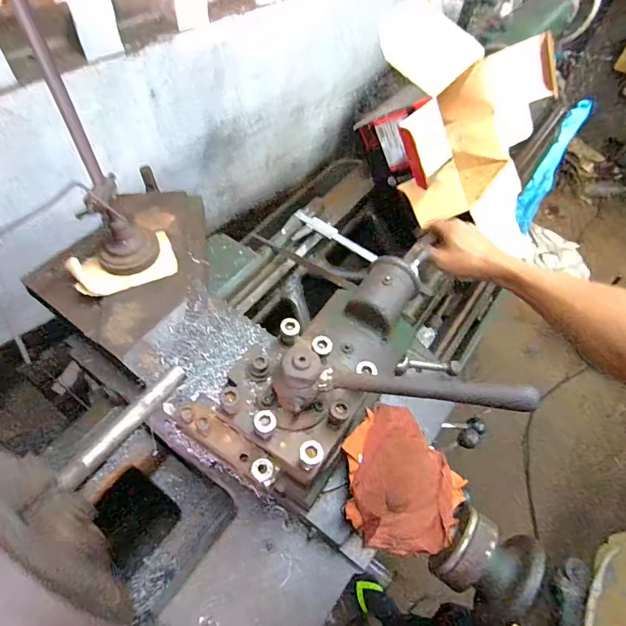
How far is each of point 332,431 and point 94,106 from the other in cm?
131.2

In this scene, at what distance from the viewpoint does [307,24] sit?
5.284 ft

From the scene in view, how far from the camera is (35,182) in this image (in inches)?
46.47

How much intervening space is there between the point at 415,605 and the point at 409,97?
787 millimetres

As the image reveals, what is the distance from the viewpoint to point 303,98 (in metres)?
1.831

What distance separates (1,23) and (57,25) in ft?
0.437

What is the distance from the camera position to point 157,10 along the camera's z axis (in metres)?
1.196

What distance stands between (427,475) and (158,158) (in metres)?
1.422

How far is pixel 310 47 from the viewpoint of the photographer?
1.679 m

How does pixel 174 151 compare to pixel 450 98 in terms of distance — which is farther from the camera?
pixel 174 151

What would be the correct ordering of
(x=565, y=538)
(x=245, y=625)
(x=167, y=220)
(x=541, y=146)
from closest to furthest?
(x=245, y=625) < (x=167, y=220) < (x=541, y=146) < (x=565, y=538)

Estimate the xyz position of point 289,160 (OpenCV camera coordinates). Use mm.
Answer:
(-124, -747, 2057)

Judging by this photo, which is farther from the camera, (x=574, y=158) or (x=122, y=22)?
(x=574, y=158)

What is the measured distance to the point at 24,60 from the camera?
1036 millimetres

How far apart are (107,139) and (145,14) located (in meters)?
0.375

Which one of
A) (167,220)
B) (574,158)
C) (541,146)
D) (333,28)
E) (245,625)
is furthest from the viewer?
(574,158)

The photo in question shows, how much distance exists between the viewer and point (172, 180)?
156.9cm

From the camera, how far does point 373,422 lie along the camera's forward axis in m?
0.485

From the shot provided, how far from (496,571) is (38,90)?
56.87 inches

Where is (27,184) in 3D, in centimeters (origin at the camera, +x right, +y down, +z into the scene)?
(-84.5, -37.8, 116.7)

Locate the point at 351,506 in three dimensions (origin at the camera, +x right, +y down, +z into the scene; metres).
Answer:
(0.038, 0.200, 0.424)

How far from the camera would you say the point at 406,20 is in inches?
34.83

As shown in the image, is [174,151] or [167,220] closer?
[167,220]
